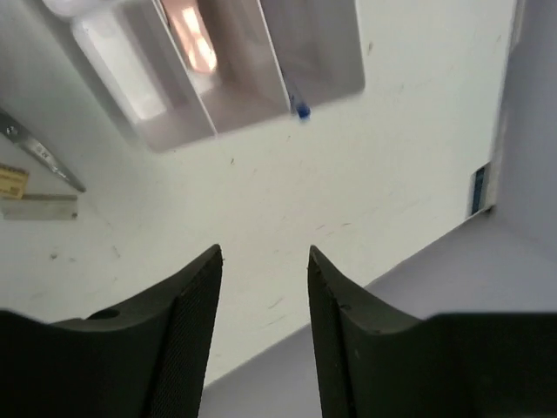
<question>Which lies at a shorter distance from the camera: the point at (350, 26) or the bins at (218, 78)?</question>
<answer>point at (350, 26)</answer>
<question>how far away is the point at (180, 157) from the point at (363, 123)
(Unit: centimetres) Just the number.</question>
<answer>22.0</answer>
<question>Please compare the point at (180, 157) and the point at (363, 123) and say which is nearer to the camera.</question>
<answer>point at (180, 157)</answer>
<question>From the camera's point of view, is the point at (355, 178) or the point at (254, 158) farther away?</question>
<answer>point at (355, 178)</answer>
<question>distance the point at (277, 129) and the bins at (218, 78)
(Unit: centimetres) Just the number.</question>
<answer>8.4</answer>
